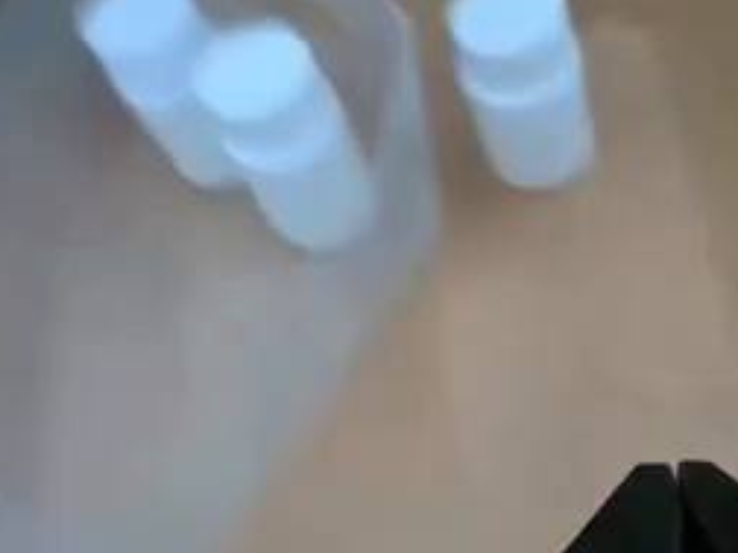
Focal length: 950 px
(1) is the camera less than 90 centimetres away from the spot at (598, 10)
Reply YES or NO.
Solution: YES
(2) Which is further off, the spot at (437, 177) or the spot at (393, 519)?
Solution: the spot at (437, 177)
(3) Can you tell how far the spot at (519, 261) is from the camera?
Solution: 32.5 centimetres
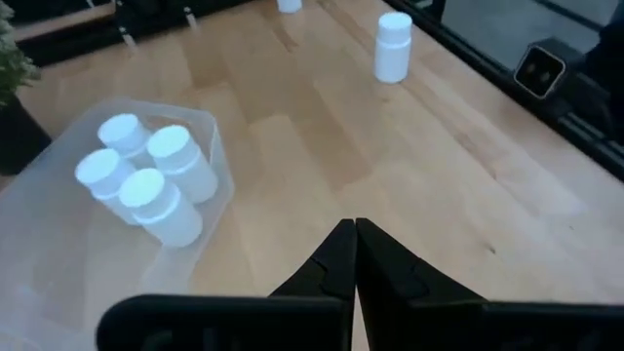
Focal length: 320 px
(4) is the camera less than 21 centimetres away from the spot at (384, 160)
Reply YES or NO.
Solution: NO
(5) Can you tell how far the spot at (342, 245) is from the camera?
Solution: 8.2 centimetres
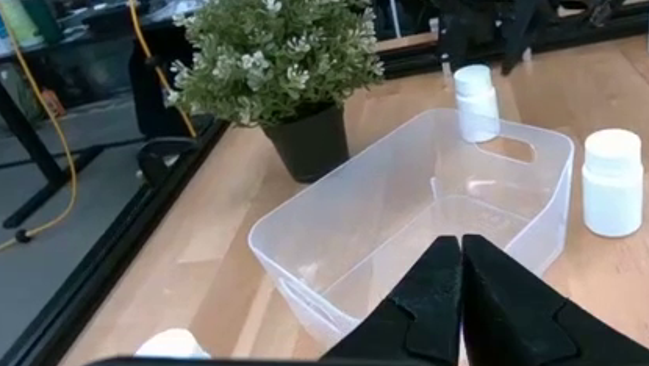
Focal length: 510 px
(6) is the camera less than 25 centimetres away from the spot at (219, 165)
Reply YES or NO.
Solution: NO
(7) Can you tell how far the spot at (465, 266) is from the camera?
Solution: 8.7 centimetres
